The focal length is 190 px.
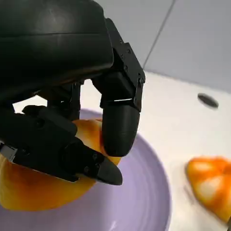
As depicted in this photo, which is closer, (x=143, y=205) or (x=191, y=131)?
(x=143, y=205)

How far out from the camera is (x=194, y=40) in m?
0.384

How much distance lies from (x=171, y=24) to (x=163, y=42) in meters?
0.036

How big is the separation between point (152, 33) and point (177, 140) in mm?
215

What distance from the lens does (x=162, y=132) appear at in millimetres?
296

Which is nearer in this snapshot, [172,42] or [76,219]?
[76,219]

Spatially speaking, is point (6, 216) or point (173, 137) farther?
point (173, 137)

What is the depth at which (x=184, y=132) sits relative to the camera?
1.017 ft

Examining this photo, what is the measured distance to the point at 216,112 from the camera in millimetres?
382

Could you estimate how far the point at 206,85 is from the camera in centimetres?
46.2

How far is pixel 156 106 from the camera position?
0.343m

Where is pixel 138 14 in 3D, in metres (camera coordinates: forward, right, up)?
(0.345, 0.043, 0.185)

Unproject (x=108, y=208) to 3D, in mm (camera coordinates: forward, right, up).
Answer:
(183, -6, -91)

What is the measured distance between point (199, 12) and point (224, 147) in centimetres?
24.9

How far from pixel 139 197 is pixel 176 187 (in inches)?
2.30

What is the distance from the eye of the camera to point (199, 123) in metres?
0.339

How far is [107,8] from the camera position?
13.16 inches
